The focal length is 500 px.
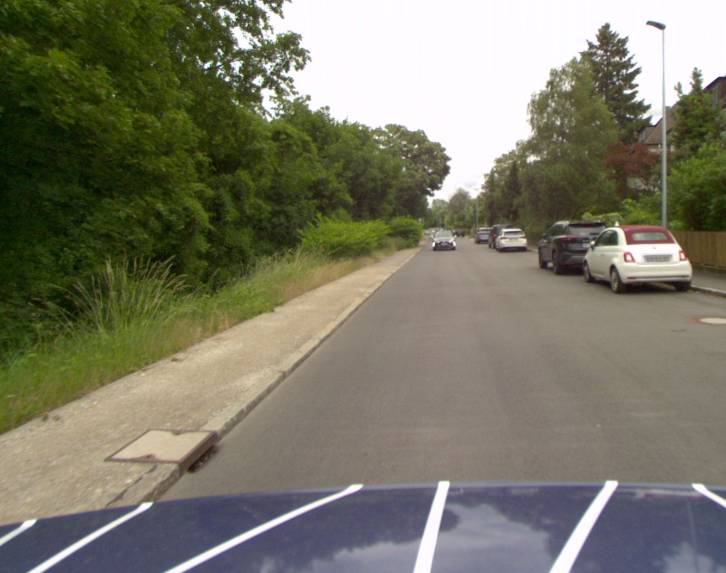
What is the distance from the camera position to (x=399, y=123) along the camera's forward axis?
247ft

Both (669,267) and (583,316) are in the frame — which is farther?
(669,267)

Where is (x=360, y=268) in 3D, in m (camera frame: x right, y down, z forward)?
(0.05, -0.70, 18.91)

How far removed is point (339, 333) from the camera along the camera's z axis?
8.42 m

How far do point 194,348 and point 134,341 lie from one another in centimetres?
69

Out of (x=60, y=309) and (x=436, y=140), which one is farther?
(x=436, y=140)

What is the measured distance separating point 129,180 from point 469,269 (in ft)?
44.1

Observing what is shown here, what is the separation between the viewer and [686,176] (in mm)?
12266

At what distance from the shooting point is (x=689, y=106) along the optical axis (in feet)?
53.4

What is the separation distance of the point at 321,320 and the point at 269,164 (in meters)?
16.1

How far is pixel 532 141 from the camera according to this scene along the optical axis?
135 ft

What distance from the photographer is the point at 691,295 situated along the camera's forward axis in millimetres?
9769

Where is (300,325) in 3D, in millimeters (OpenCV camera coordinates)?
(-988, 635, 9019)

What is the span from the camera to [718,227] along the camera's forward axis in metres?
11.8

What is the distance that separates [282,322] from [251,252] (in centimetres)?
1571

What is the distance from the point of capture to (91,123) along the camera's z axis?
25.9ft

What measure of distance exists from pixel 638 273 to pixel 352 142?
25.8 m

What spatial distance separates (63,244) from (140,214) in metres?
7.85

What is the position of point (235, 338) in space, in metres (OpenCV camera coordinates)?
(-1.80, 0.74, 7.96)

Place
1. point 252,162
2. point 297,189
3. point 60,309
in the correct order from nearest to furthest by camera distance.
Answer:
point 60,309 < point 252,162 < point 297,189

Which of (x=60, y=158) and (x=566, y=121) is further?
(x=566, y=121)

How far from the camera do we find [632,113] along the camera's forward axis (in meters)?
45.2

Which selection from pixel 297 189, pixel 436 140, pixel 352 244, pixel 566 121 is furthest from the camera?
pixel 436 140
